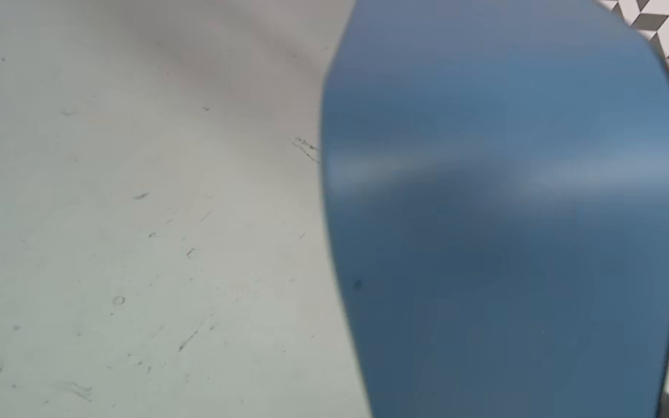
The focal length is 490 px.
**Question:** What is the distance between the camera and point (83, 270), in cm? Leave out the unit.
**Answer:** 24.3

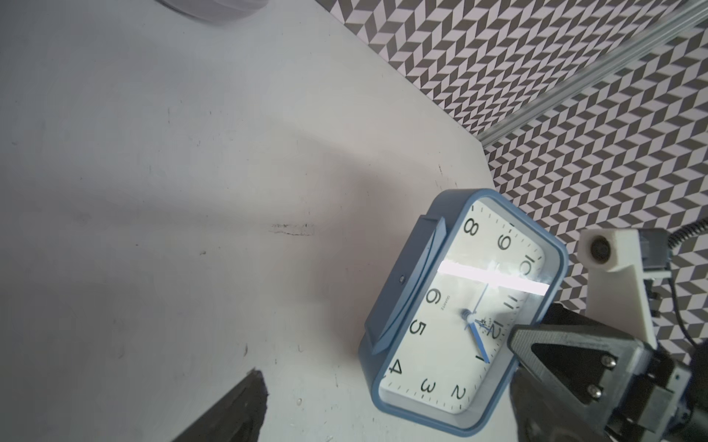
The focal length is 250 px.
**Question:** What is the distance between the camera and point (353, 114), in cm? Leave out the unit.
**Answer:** 33.2

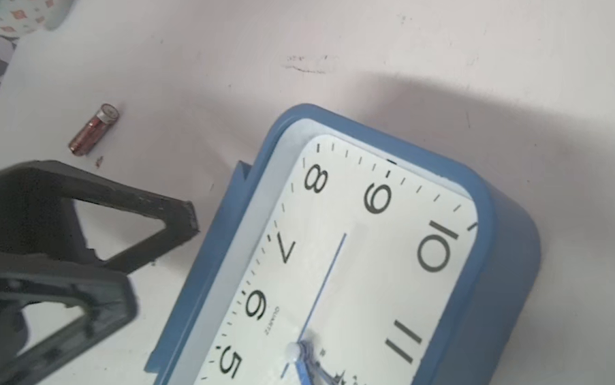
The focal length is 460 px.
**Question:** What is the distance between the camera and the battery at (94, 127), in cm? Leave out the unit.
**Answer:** 32.2

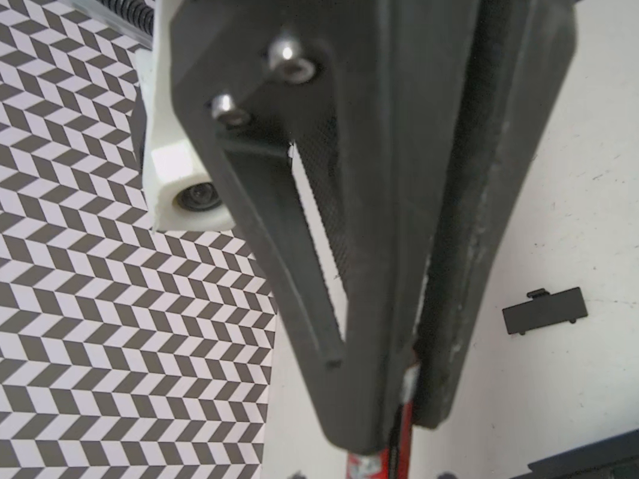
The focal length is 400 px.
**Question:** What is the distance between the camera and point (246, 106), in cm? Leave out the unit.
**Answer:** 6.9

